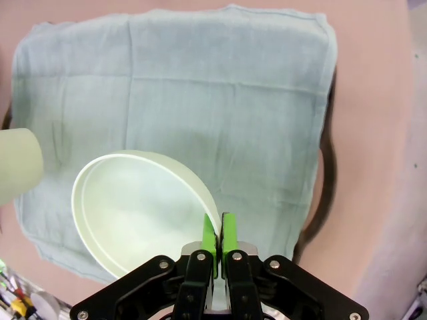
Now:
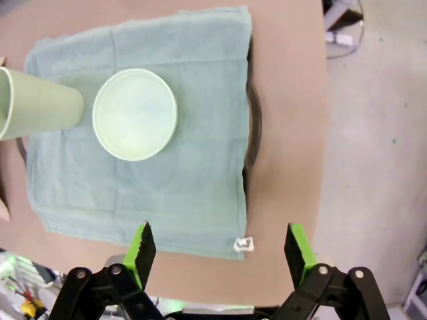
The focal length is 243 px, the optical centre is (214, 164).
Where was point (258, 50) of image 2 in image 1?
[336, 81]
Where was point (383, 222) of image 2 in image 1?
[392, 244]
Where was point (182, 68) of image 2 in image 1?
[230, 92]
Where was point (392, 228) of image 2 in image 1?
[400, 251]
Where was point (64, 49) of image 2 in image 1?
[62, 42]
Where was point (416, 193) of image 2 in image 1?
out of view
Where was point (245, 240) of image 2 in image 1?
hidden
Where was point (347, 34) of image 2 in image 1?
hidden
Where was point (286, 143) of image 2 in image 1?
[349, 208]
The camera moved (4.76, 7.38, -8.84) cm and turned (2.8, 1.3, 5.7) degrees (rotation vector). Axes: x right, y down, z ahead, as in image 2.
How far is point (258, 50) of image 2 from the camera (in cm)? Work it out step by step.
In image 1: (336, 81)
Lens distortion: too large to triangulate
Estimated depth: about 30.6 cm
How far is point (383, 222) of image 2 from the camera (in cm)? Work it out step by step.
In image 1: (392, 244)
Lens distortion: too large to triangulate
Estimated depth: about 122.7 cm
